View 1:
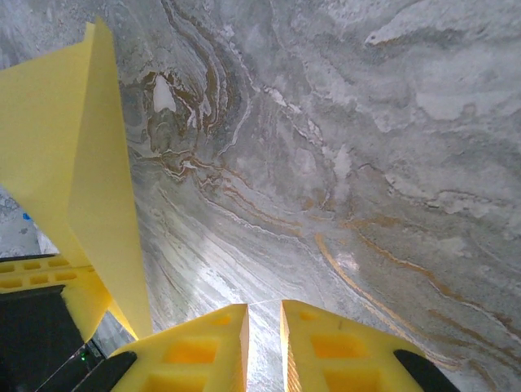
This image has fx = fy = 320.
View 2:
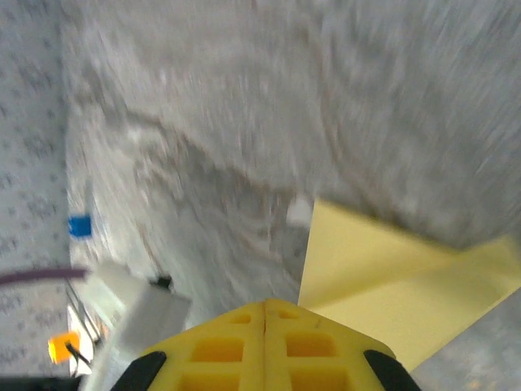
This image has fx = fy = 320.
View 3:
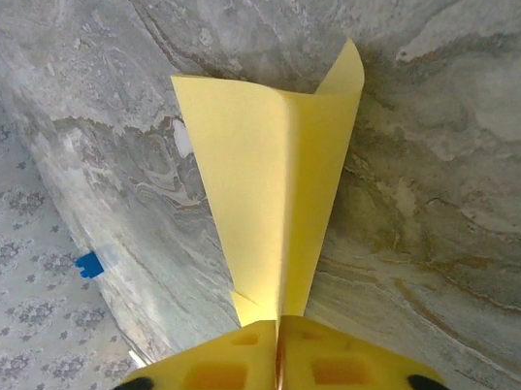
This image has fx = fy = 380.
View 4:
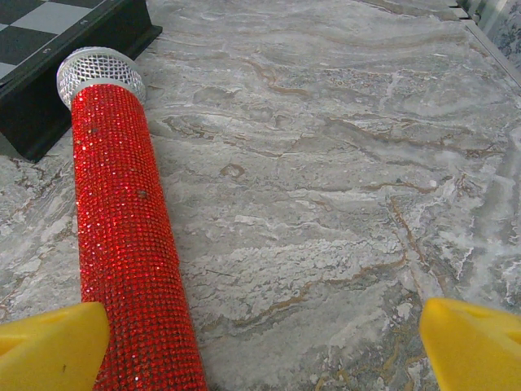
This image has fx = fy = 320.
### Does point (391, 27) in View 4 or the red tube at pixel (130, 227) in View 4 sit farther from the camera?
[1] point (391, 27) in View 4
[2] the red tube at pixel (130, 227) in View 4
[1] point (391, 27) in View 4

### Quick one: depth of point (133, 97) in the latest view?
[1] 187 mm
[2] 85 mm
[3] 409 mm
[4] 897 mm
[1] 187 mm

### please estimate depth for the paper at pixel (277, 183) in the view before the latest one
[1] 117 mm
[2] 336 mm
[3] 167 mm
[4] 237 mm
[1] 117 mm

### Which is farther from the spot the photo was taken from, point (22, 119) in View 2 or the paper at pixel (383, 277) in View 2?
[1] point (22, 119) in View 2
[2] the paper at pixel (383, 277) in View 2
[1] point (22, 119) in View 2

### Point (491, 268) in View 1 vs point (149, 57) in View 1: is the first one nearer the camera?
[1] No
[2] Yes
[2] Yes

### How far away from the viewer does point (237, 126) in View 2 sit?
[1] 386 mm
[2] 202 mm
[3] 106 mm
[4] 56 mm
[2] 202 mm

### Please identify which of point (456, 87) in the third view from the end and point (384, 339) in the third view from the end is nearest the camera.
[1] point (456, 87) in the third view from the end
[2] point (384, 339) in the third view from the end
[1] point (456, 87) in the third view from the end

